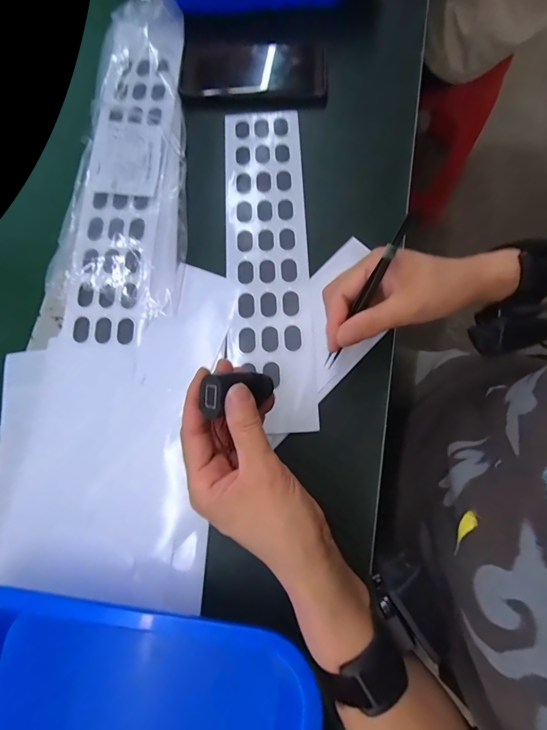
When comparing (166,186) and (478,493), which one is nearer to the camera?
(478,493)

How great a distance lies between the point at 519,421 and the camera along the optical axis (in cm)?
25.7

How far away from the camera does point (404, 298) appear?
265 mm

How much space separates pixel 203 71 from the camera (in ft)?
1.246

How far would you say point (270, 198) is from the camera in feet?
1.171

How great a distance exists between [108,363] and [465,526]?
317 millimetres

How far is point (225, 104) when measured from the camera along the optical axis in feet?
1.220

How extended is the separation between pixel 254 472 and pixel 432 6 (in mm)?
821

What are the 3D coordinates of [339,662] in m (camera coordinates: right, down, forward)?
(0.038, 0.177, 0.215)

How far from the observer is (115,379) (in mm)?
319

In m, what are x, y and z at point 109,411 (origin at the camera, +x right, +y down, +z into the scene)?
(-0.150, 0.041, 0.314)

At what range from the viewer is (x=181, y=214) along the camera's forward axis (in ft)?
1.166

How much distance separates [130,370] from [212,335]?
0.083 metres

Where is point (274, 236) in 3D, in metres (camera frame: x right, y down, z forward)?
(-0.001, -0.130, 0.348)

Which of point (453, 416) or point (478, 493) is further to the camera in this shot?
point (453, 416)

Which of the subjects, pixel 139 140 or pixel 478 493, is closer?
pixel 478 493

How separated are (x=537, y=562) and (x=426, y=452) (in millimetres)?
173

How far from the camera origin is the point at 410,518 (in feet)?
1.130

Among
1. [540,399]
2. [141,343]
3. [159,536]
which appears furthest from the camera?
[141,343]

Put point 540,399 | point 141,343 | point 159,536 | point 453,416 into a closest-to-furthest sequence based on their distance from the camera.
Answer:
point 540,399
point 159,536
point 141,343
point 453,416

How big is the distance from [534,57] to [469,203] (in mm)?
491

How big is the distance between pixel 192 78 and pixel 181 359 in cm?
32.0

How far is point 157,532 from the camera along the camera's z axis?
29.5cm
